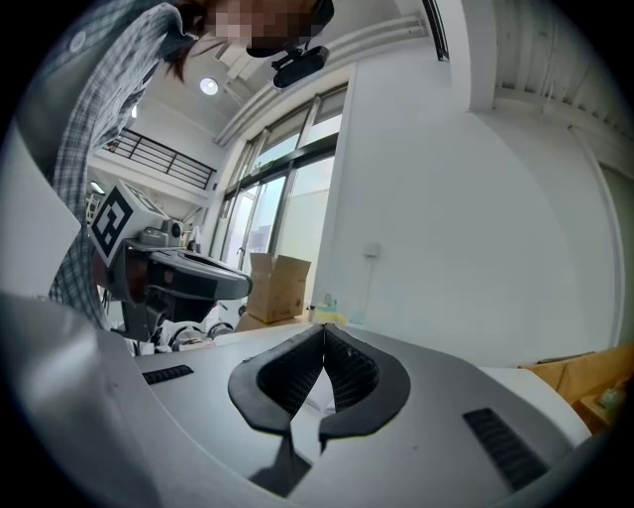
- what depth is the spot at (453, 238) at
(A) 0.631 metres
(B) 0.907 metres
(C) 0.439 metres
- (A) 0.631 metres
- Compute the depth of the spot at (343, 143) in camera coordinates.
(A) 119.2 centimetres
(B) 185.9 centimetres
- (A) 119.2 centimetres
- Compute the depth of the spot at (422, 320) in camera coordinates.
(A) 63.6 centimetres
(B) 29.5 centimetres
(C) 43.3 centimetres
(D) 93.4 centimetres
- (A) 63.6 centimetres
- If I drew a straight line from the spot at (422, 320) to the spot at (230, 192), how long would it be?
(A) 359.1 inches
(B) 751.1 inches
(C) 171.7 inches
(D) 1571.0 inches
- (C) 171.7 inches
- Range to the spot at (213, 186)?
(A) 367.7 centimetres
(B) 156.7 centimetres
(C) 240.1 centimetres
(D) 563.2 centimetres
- (A) 367.7 centimetres
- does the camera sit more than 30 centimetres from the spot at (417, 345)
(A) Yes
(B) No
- (A) Yes
